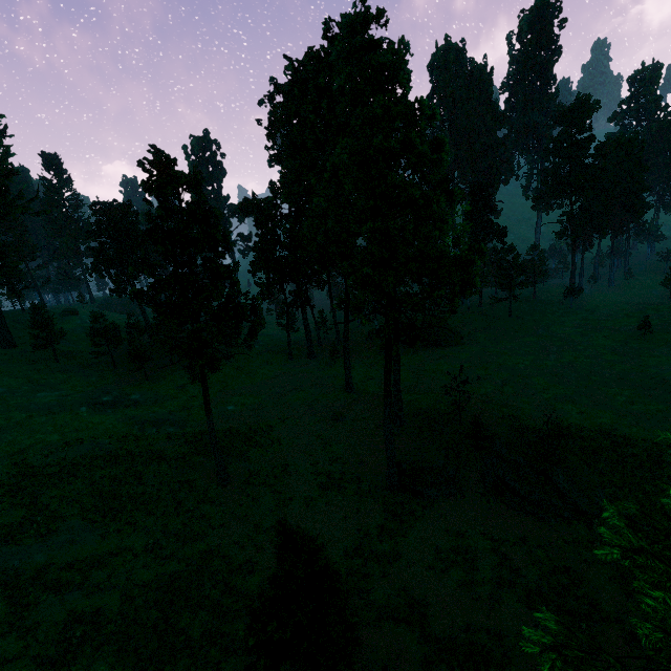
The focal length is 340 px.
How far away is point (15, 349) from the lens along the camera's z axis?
167ft

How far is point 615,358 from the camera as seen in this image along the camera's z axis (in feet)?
148

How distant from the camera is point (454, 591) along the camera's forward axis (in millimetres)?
18250

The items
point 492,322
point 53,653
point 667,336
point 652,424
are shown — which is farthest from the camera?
point 492,322

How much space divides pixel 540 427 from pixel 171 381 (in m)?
43.7

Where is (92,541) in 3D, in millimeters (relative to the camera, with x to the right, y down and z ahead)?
(-15384, 13058, 21266)

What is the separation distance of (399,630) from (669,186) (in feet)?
351

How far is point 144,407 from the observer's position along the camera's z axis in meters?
38.8

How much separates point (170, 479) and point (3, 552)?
9.92m

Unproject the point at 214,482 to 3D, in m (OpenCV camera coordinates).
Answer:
(-9.98, 12.14, 27.64)

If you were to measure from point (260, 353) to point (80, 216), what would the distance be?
58.4 m

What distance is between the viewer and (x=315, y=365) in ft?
176

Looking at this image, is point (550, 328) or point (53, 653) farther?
point (550, 328)

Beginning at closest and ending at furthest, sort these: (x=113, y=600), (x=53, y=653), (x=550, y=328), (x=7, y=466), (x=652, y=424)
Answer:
(x=53, y=653) → (x=113, y=600) → (x=7, y=466) → (x=652, y=424) → (x=550, y=328)

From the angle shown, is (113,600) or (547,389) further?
(547,389)

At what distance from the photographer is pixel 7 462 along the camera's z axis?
90.3ft

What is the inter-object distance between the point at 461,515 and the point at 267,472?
50.6 feet

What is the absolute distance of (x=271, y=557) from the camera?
21.4 meters

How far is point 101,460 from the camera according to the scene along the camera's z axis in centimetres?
2856

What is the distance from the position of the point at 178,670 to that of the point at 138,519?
10292 millimetres

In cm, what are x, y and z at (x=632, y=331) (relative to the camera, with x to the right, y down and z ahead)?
(4654, -57, 5253)

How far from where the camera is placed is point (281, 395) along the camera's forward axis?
42844 mm

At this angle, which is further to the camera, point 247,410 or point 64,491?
point 247,410
